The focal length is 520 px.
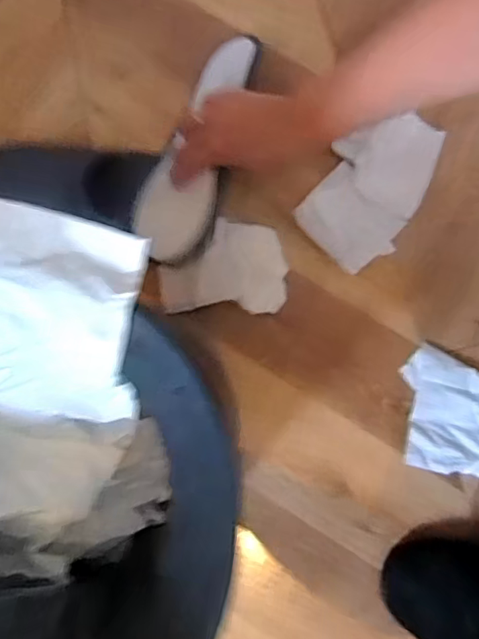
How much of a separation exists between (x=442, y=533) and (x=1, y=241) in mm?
519

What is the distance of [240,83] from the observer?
0.535 metres

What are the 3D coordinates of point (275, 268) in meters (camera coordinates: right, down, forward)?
(0.040, -0.059, 0.579)

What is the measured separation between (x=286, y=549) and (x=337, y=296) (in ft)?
0.886

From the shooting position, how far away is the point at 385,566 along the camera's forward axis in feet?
1.859

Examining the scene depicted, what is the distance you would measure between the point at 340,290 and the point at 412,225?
11.4 centimetres

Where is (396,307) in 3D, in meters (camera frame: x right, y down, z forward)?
(0.176, -0.016, 0.595)

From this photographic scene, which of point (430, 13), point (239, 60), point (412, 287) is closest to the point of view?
point (430, 13)

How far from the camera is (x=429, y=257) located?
1.966 feet

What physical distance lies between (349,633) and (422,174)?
494 mm

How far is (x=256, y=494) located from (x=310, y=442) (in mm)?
78

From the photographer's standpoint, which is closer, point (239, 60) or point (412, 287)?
point (239, 60)

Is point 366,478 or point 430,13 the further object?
point 366,478

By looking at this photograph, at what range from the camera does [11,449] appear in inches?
15.41

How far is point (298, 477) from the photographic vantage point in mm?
572

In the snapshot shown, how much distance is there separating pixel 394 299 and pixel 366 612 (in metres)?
0.321

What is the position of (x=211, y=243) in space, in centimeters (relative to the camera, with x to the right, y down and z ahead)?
(-3.0, -8.3, 56.0)

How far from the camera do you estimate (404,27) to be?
35.3 centimetres

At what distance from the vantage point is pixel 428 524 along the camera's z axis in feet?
1.871

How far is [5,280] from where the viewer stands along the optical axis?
0.789 feet

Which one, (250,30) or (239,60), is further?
(250,30)

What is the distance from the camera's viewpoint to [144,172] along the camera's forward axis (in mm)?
579

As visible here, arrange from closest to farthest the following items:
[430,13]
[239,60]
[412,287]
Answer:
1. [430,13]
2. [239,60]
3. [412,287]
